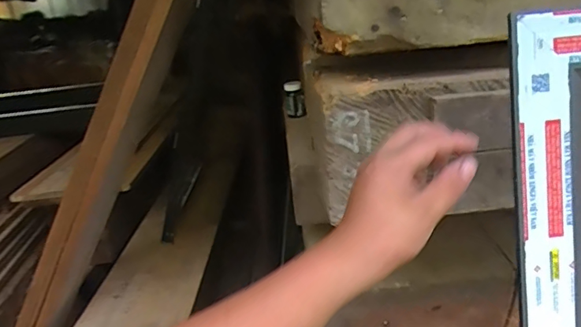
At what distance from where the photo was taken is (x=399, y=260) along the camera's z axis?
0.336m

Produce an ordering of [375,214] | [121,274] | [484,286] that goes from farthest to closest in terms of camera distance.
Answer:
[121,274] → [484,286] → [375,214]

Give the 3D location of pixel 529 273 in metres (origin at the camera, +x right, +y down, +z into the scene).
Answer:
(0.245, 0.112, 0.452)

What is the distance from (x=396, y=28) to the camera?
55.5cm

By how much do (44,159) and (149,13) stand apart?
167.5cm

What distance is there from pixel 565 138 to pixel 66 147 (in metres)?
2.281

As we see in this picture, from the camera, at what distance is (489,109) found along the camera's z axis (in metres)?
0.588

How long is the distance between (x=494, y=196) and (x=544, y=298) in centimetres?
19.6

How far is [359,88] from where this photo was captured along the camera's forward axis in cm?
59.6

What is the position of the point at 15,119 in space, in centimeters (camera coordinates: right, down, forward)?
(-147.5, -23.7, 237.0)

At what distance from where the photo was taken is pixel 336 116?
601mm

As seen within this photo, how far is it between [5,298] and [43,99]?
1.098 m

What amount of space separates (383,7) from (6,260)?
7.543 feet

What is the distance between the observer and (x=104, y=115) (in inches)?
40.86

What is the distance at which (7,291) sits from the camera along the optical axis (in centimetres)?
213.3

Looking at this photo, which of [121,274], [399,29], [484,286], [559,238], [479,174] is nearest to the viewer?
[559,238]

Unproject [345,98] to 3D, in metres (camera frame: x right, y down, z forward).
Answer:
(0.074, -0.087, 0.595)

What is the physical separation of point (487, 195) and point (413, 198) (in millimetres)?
355

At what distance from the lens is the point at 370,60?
0.685m

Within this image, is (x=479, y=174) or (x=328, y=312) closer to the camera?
(x=328, y=312)

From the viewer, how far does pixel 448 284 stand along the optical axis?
95.6 centimetres

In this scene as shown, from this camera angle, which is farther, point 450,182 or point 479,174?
point 479,174

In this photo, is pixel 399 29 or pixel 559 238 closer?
pixel 559 238
